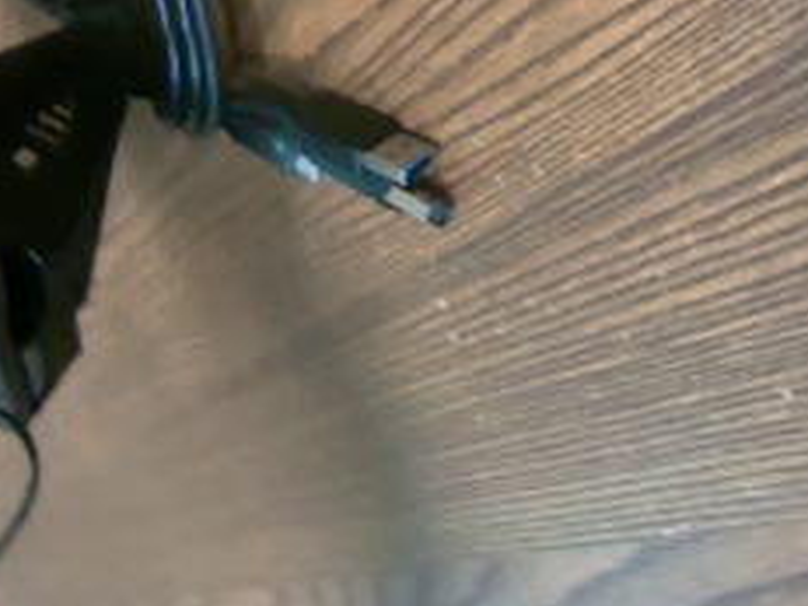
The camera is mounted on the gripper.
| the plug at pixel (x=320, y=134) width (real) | 2.1 cm |
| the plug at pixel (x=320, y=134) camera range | 29.3 cm |
